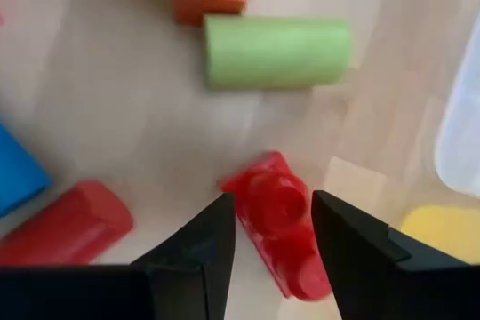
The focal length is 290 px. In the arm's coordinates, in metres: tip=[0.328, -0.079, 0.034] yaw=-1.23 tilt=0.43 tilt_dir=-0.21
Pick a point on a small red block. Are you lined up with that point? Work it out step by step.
Small red block: pixel (276, 218)
Going straight down, the gripper lands at: (264, 204)
Error right in the picture: about 0.004 m
Error up in the picture: about -0.006 m
Picture right, in the arm's axes = (cos(yaw), sin(yaw)) = (cos(-1.23), sin(-1.23)) = (0.334, -0.942)
Picture up, in the arm's axes = (-sin(yaw), cos(yaw)) = (0.942, 0.334)
Move = error right * picture right + error up * picture up = 0.004 * (0.334, -0.942) + (-0.006) * (0.942, 0.334) = (-0.004, -0.006) m
Target = tip + move = (0.328, -0.079) + (-0.004, -0.006) = (0.324, -0.085) m
Distance to move = sqrt((-0.004)^2 + (-0.006)^2) = 0.007 m
Lined up (within 0.02 m)? 0.007 < 0.02, so yes
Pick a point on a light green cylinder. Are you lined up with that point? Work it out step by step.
Light green cylinder: pixel (279, 52)
Going straight down, the gripper lands at: (264, 204)
Error right in the picture: about 0.005 m
Error up in the picture: about 0.062 m
Picture right, in the arm's axes = (cos(yaw), sin(yaw)) = (cos(-1.23), sin(-1.23)) = (0.334, -0.942)
Picture up, in the arm's axes = (-sin(yaw), cos(yaw)) = (0.942, 0.334)
Move = error right * picture right + error up * picture up = 0.005 * (0.334, -0.942) + 0.062 * (0.942, 0.334) = (0.060, 0.016) m
Target = tip + move = (0.328, -0.079) + (0.060, 0.016) = (0.388, -0.063) m
Distance to move = sqrt(0.060^2 + 0.016^2) = 0.062 m
Lined up (within 0.02 m)? 0.062 >= 0.02, so no
